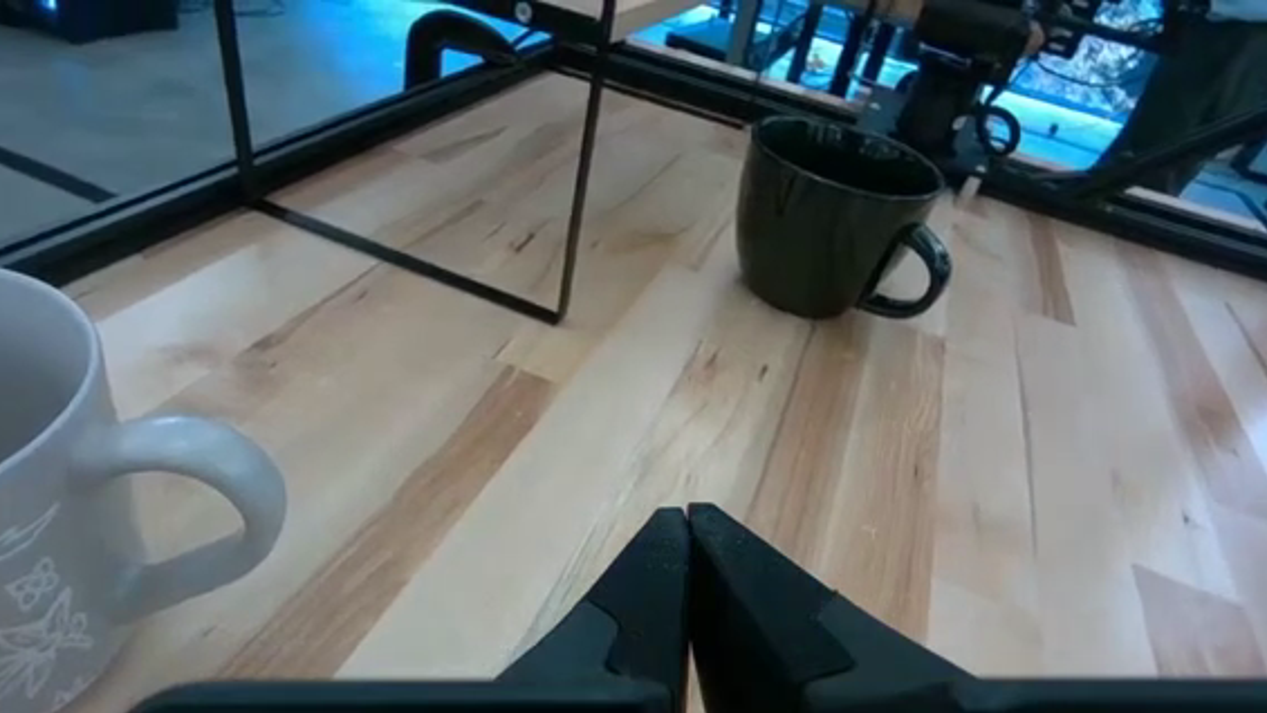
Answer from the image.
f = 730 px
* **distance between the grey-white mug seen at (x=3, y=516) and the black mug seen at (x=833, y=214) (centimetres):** 35.3
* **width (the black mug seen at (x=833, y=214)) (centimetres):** 10.2
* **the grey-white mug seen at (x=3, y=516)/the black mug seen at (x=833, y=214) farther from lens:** black mug
